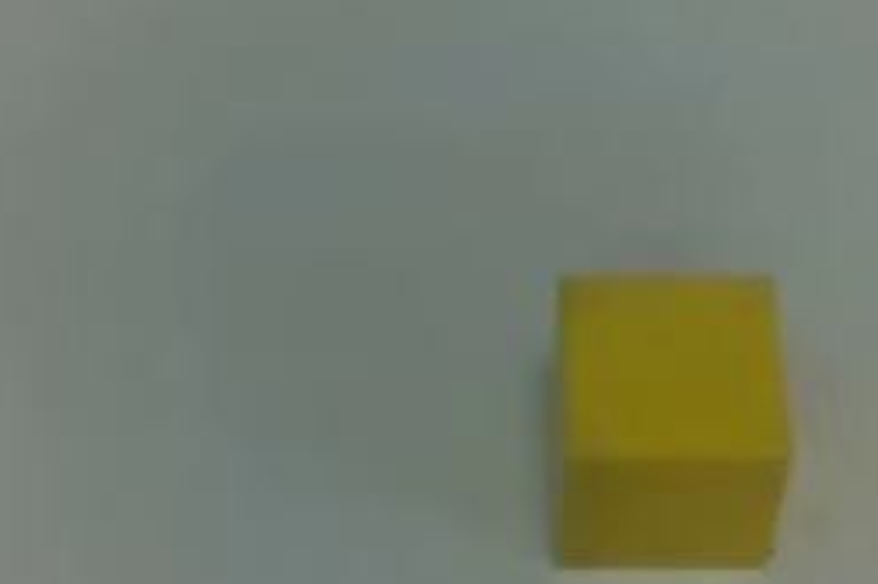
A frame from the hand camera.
Teleop here, how wide is the yellow cube at (669, 417) so I can set the jaws? (in centimeters) Roughly is fine.
4 centimeters.
Work out how far the yellow cube at (669, 417) is from the camera's viewpoint. (in centimeters) Roughly is fine.
36 centimeters.
